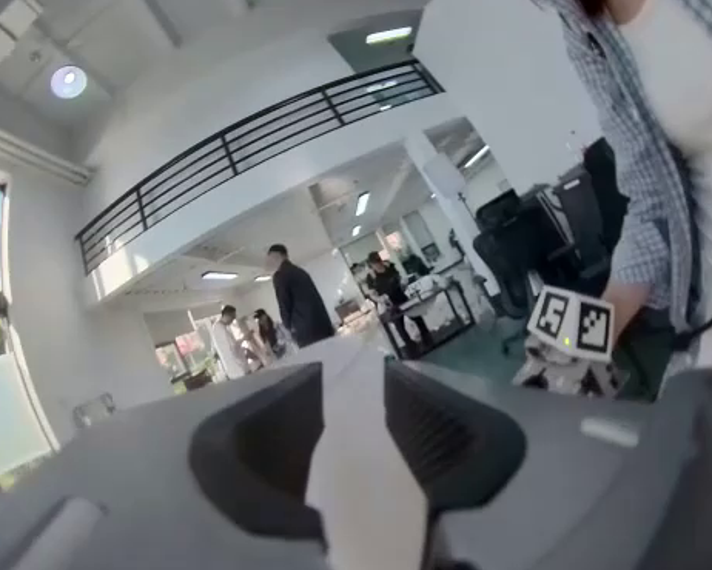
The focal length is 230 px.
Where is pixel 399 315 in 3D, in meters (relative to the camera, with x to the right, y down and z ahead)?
(0.470, 0.326, 2.486)

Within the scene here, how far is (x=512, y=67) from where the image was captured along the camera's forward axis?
121.4 cm

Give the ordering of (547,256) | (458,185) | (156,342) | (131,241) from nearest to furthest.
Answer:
1. (547,256)
2. (458,185)
3. (131,241)
4. (156,342)

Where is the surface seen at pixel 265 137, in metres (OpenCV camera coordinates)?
(-1.079, -1.746, 2.300)

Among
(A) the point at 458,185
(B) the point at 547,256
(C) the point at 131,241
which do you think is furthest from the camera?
(C) the point at 131,241

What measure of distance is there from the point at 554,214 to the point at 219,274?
179.87 inches

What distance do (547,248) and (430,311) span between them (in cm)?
159.6

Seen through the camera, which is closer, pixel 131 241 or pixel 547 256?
pixel 547 256

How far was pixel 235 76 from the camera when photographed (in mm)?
2118

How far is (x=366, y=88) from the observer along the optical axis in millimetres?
2318

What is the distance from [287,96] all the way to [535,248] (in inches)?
121.43

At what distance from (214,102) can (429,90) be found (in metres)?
2.873

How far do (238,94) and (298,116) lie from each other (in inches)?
37.10

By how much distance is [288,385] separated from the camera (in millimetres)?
88

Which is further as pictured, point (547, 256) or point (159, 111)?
point (159, 111)

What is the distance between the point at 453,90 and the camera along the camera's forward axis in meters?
2.065

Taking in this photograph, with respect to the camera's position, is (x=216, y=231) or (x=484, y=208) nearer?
(x=484, y=208)

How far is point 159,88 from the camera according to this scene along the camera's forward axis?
6.444 feet

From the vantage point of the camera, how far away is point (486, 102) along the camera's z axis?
1777 mm

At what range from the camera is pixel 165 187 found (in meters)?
2.238

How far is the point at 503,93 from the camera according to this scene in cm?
150.6

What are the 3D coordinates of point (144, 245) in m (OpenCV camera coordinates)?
(-2.552, -0.392, 2.144)

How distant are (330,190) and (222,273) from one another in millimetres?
2390
